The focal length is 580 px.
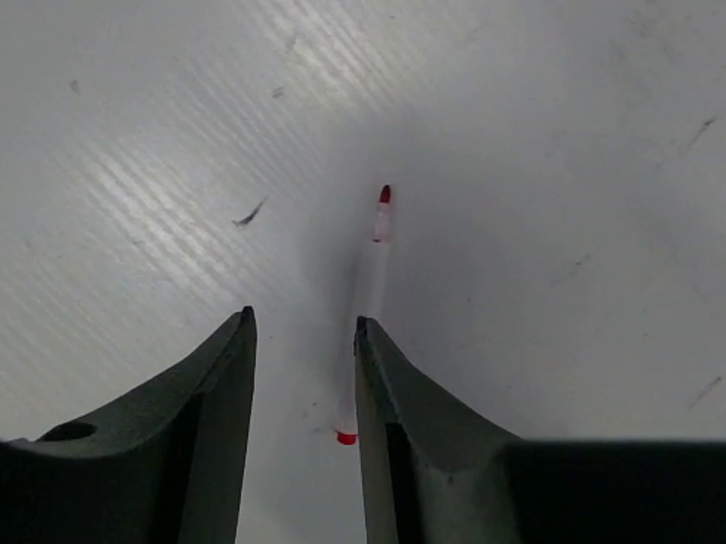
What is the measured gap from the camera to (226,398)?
0.11 metres

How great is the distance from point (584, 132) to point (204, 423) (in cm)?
15.0

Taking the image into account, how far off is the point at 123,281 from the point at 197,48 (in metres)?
0.08

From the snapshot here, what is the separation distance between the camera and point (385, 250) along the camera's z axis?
192 mm

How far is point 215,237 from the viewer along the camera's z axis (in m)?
0.19

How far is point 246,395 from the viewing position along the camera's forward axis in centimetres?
13.4

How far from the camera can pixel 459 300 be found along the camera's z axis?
197 millimetres

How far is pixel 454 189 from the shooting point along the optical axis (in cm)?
18.8

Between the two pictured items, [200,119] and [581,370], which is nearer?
[200,119]

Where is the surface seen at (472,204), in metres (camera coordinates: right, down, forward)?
(0.035, -0.022, 0.189)

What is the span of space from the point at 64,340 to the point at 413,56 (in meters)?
0.15

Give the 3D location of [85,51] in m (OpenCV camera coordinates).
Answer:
(-0.089, -0.071, 0.177)

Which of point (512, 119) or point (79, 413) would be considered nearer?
point (512, 119)

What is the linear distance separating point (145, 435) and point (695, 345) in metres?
0.19

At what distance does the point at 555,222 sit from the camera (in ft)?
0.63

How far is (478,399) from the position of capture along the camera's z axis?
0.672 ft

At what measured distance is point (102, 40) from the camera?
0.18 meters

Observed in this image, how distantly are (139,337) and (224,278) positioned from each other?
38 millimetres

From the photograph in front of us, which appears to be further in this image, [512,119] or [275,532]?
[275,532]

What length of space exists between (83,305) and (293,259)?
7.6 centimetres

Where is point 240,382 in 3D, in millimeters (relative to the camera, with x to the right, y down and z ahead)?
(-27, 24, 125)
